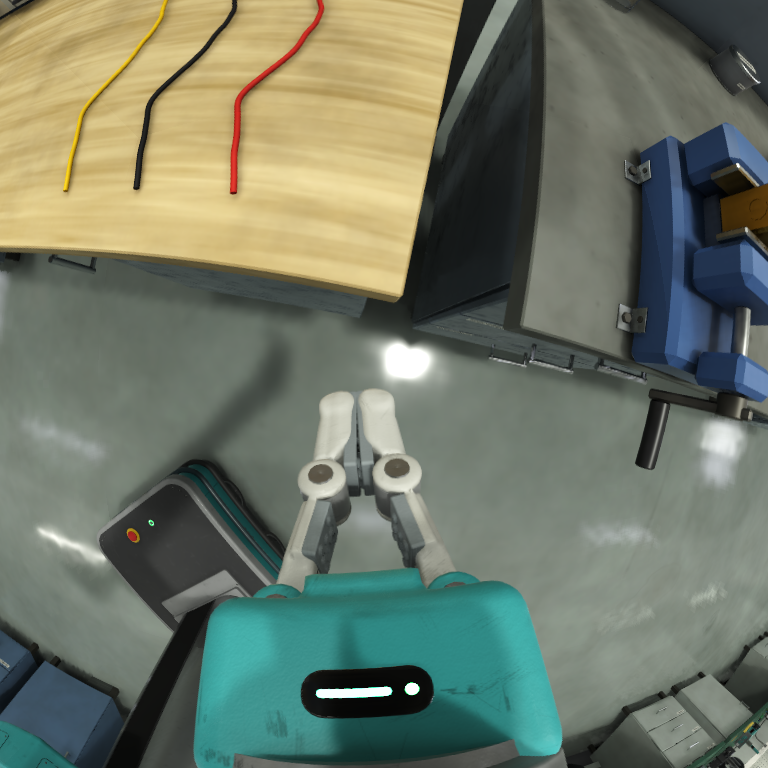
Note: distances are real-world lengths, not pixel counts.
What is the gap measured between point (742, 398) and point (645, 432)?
0.343ft

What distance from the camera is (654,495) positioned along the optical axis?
4.242 ft

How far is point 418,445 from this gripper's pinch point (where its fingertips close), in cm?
106.6

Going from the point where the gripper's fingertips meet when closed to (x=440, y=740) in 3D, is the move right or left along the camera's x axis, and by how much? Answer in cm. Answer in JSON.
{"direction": "right", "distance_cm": 1.6}

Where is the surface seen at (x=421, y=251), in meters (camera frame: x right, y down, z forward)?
(0.119, -0.421, 1.102)

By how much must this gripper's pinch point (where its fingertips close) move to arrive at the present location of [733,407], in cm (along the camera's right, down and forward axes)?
(29.7, 0.5, 8.3)

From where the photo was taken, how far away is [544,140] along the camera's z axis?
26.6cm

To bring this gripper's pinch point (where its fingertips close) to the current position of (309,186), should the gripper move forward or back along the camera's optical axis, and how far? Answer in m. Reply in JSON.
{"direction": "forward", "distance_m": 0.135}

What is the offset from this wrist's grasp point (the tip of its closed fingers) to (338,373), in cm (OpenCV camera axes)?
(-13.2, -4.7, 99.8)

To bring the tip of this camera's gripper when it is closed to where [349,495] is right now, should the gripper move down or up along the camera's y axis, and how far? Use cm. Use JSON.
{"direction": "down", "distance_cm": 1.8}

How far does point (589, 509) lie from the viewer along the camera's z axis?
49.48 inches

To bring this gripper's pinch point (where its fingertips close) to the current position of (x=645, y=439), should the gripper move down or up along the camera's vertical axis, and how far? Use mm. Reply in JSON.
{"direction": "down", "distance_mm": 38}

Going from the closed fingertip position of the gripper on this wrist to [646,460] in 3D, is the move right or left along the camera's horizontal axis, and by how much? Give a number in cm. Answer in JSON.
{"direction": "right", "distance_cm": 25.7}

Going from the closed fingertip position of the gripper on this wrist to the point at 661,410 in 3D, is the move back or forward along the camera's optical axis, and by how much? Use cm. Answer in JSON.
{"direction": "forward", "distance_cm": 15.3}

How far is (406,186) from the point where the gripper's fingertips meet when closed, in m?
0.225

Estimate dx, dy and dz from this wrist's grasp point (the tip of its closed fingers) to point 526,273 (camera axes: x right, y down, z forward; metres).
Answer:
(0.129, -0.108, 0.163)

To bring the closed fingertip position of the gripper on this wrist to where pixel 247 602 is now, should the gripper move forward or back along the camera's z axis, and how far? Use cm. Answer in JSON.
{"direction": "back", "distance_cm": 6.7}

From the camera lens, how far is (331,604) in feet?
0.172
